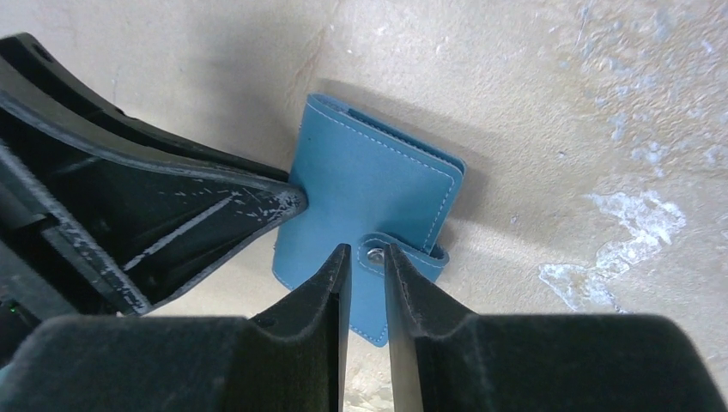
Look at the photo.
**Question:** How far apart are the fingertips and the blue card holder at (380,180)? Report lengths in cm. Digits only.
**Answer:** 2.9

